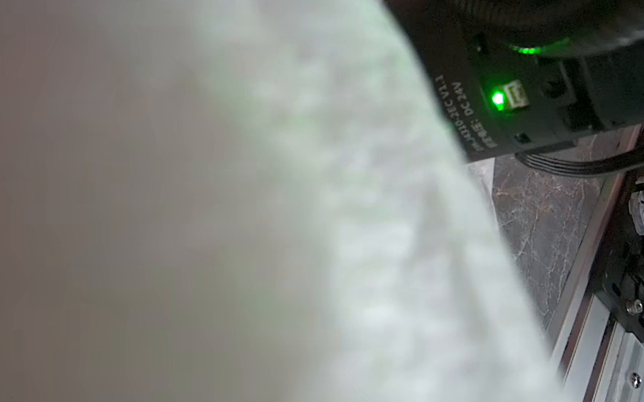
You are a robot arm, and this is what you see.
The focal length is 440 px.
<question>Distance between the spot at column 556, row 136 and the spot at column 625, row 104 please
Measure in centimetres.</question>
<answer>2.0</answer>
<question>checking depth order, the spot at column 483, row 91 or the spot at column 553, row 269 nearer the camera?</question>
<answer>spot at column 483, row 91</answer>
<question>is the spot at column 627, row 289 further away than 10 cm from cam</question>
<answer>yes</answer>
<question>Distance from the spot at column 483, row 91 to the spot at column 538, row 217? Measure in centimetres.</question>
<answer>23.6</answer>
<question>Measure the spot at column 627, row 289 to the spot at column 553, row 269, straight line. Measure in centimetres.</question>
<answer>7.6</answer>
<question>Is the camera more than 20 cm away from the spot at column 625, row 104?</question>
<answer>no</answer>
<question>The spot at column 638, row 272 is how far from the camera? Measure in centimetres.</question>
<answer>33.3</answer>
